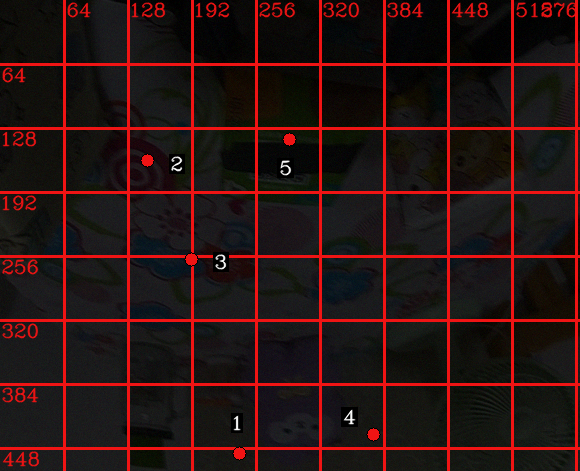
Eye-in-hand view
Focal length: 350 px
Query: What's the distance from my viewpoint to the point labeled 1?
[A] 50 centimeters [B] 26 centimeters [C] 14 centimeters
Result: [A]
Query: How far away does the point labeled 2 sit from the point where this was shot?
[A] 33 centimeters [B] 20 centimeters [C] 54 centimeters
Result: [B]
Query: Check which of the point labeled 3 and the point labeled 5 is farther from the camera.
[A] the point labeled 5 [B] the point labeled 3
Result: [B]
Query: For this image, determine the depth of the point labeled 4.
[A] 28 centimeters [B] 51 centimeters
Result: [B]
